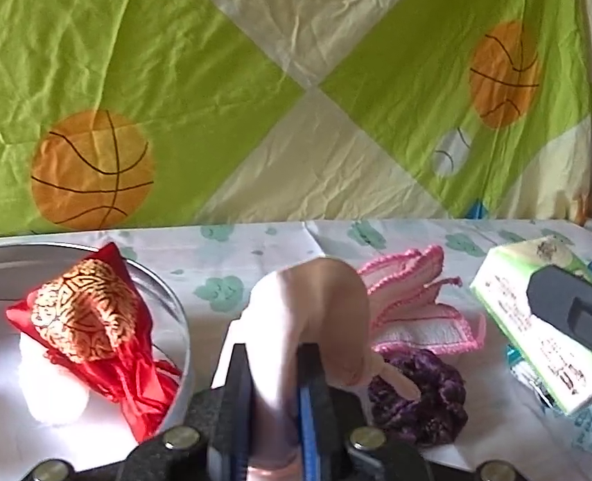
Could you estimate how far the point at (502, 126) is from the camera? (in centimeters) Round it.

Approximately 54cm.

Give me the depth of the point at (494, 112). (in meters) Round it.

Estimated at 0.53m.

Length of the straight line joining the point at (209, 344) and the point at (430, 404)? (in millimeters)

Somewhere around 158mm.

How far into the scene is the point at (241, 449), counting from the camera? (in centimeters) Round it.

The camera is 8cm from the point at (241, 449).

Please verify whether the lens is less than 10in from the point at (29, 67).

no

